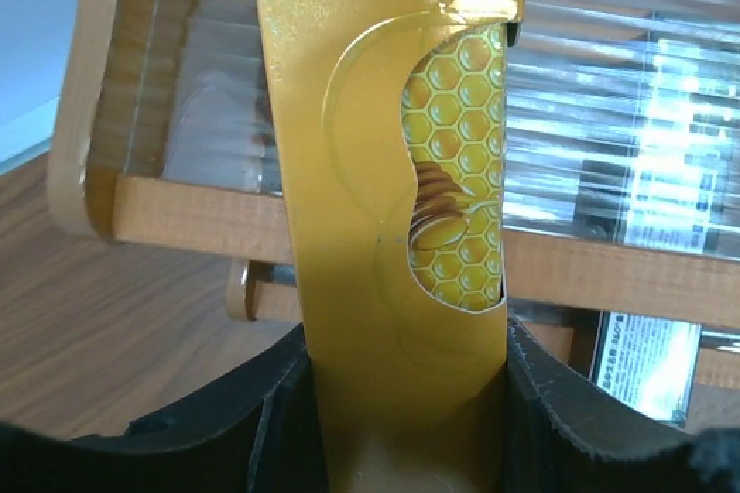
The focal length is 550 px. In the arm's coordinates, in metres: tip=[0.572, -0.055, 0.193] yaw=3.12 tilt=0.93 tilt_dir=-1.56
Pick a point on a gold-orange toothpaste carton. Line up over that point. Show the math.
Gold-orange toothpaste carton: pixel (400, 236)
Going straight down, the gripper lands at: (419, 315)
Gap right in the image ≈ 0.001 m
Gap up in the image ≈ 0.018 m
Image right, in the arm's axes = (cos(yaw), sin(yaw)) = (cos(3.12), sin(3.12)) = (-1.000, 0.022)
Image up, in the arm's axes = (-sin(yaw), cos(yaw)) = (-0.022, -1.000)
Move = gap right · image right + gap up · image up = 0.001 · (-1.000, 0.022) + 0.018 · (-0.022, -1.000) = (-0.001, -0.018) m
New position = tip + move = (0.572, -0.055) + (-0.001, -0.018) = (0.571, -0.073) m
Length of the move = √((-0.001)² + (-0.018)²) = 0.018 m
Lined up to begin with (within 0.02 m)? 0.018 < 0.02, so yes
